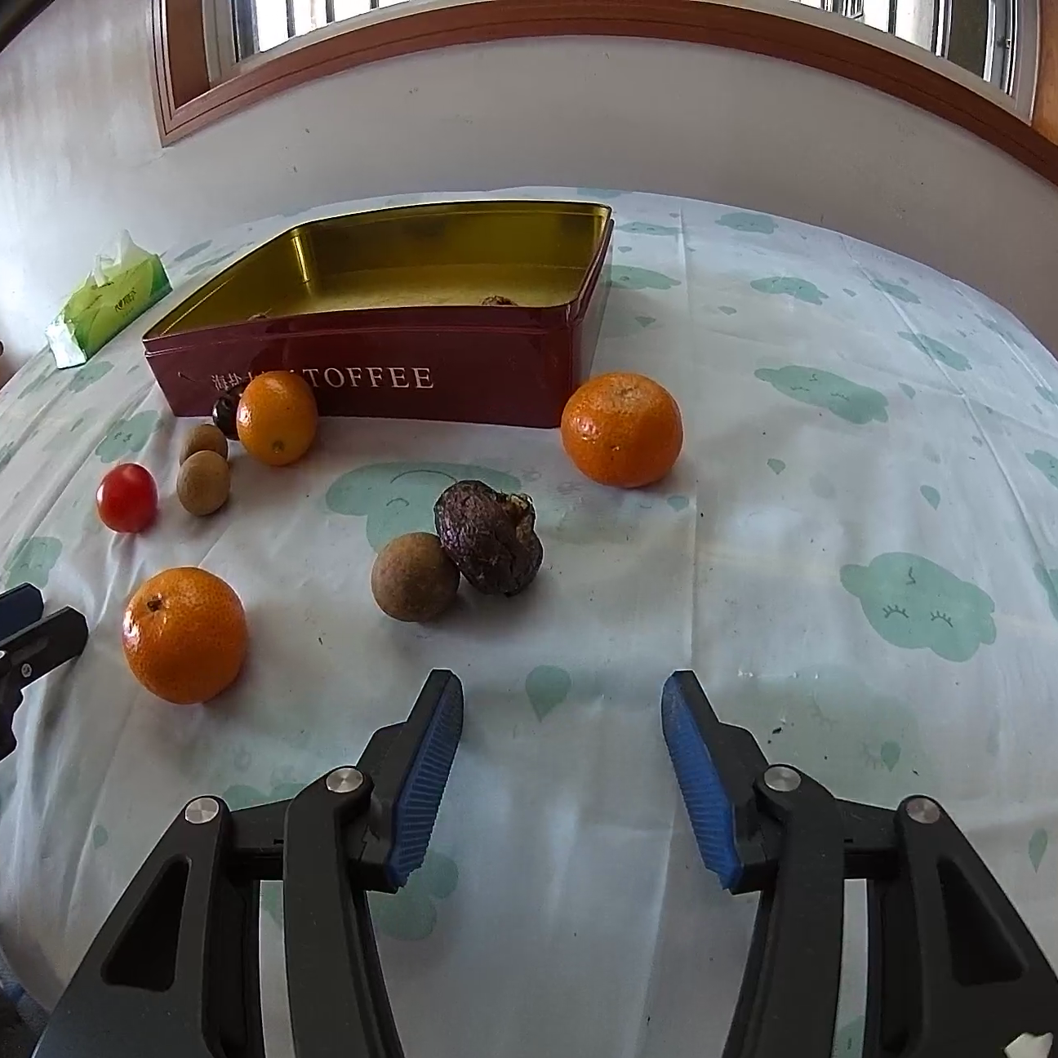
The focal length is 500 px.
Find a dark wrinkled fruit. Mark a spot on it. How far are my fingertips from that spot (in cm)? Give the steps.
Where the fingertips would meet: pixel (565, 693), depth ~ 12.9 cm
Dark wrinkled fruit: pixel (484, 528), depth ~ 12.6 cm
Ahead = object depth - fingertip depth = 12.6 - 12.9 = -0.3 cm
Right of the fingertips ~ -2.1 cm
Down from the fingertips ~ -4.3 cm
Straight-line distance = sqrt(ahead**2 + right**2 + down**2) = sqrt((-0.3)**2 + (-2.1)**2 + (-4.3)**2) = 4.8 cm
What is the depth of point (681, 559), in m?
0.15
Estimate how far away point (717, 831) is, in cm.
7.2
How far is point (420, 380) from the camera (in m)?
0.18
